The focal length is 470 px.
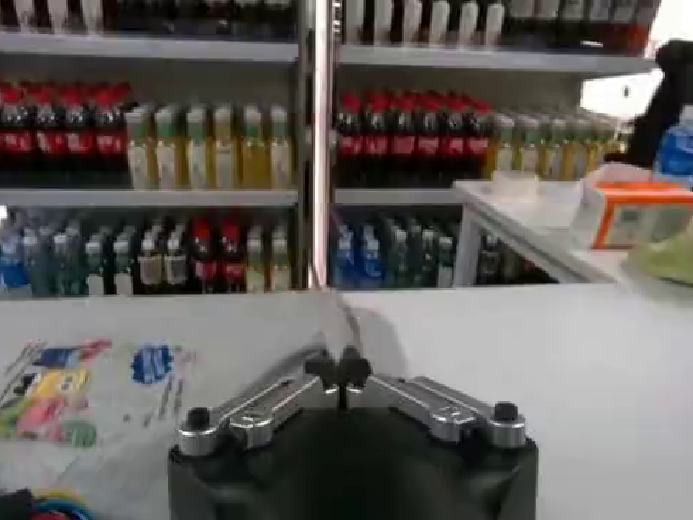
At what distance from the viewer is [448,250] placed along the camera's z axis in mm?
1370

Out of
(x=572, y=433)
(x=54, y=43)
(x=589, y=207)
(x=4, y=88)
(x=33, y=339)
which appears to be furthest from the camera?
(x=4, y=88)

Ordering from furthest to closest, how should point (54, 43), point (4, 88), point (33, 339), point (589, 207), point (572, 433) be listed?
point (4, 88), point (54, 43), point (589, 207), point (33, 339), point (572, 433)

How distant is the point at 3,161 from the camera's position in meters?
1.125

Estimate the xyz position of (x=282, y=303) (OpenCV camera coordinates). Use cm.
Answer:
(-6.9, 4.7, 50.4)

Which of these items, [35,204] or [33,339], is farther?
[35,204]

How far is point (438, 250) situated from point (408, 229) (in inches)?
4.24

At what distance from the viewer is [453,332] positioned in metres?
0.468

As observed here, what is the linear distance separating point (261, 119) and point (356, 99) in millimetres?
263

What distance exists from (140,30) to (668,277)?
3.931 ft

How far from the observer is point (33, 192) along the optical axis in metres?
1.120

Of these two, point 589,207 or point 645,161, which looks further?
point 645,161

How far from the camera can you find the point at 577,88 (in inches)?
64.50

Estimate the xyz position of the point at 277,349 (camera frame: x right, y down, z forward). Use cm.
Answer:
(-6.3, 8.1, 42.1)

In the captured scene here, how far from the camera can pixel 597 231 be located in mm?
722

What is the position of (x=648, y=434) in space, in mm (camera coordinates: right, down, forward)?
(221, 128, 346)

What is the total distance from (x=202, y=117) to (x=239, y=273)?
0.418 metres

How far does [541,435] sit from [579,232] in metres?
0.520

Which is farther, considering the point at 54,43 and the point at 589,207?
the point at 54,43

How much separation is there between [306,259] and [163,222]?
0.492m

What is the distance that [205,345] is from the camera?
41.9 centimetres

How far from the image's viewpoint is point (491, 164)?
1328 mm

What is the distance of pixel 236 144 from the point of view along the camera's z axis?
1.205m
